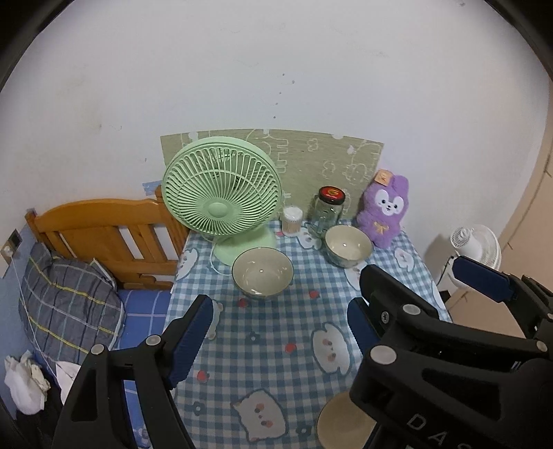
**Question:** Find the distance between the surface at (329,323) and the camera. [cm]
**Answer:** roughly 42.2 centimetres

**Question:** Find the distance between the surface at (438,296) and the camera. [cm]
**Answer:** roughly 46.4 centimetres

**Question:** Find the distance between the surface at (351,112) and the camera. [cm]
**Answer:** roughly 43.2 centimetres

